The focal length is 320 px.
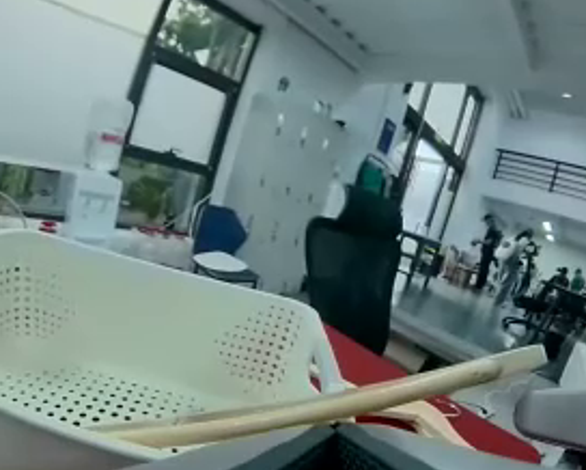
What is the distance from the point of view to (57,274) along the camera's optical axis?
0.33 metres

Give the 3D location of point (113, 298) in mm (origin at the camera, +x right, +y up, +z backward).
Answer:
(-200, -67, -340)

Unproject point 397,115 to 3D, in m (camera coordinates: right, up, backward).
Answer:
(1.444, 1.718, -4.355)

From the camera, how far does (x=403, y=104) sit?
440.2cm

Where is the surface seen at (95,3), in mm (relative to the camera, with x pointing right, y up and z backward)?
(-1574, 1821, -2133)

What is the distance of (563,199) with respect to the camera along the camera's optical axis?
156.72 inches

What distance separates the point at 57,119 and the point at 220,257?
5.550ft

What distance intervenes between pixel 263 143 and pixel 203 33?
4.059 ft

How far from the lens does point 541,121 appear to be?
423.7 cm

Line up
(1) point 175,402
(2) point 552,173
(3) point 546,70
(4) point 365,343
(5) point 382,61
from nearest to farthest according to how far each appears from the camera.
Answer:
(1) point 175,402, (4) point 365,343, (3) point 546,70, (5) point 382,61, (2) point 552,173

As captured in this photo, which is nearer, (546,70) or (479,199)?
(546,70)

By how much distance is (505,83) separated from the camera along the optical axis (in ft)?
8.15

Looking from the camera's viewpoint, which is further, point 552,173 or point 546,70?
point 552,173

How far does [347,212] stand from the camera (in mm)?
1125

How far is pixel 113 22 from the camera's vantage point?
7.454 feet

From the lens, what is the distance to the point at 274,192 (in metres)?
2.85

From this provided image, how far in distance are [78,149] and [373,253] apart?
248.5 cm

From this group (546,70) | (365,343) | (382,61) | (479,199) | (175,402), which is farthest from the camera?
(479,199)

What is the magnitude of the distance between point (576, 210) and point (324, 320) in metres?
5.00

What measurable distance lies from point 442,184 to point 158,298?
5.38 metres

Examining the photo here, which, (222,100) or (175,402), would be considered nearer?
(175,402)

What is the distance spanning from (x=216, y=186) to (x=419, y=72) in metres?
2.39

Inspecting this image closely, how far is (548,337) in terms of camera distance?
8.738ft
